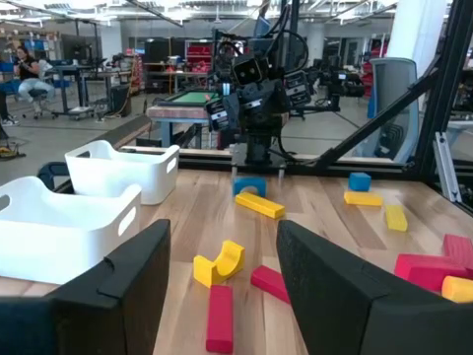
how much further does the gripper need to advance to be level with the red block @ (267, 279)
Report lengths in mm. 204 mm.
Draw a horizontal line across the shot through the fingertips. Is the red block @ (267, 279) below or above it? Below.
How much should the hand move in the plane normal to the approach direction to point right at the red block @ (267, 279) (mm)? 65 mm right / 172 mm down.
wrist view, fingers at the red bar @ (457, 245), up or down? Down.
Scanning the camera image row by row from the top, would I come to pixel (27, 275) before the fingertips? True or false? False.
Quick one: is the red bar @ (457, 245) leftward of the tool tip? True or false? False.
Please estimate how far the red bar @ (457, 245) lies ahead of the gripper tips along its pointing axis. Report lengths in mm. 252 mm.
